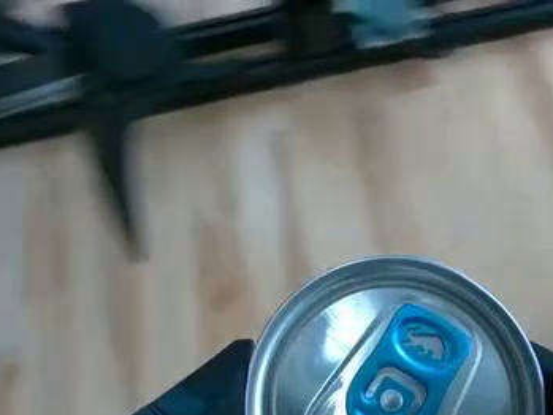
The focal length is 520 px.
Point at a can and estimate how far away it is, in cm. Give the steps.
Position in the image: (395, 395)
Edge pixels: (246, 411), (544, 411)
Size in the image = 544 - 246 = 298 px
Physical size ≈ 5.0 cm
Distance = focal length × physical size / size in the image = 520 × 5.0 / 298 = 8.7 cm
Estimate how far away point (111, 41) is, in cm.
19.9
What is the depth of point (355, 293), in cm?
9.5
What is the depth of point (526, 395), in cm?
8.7
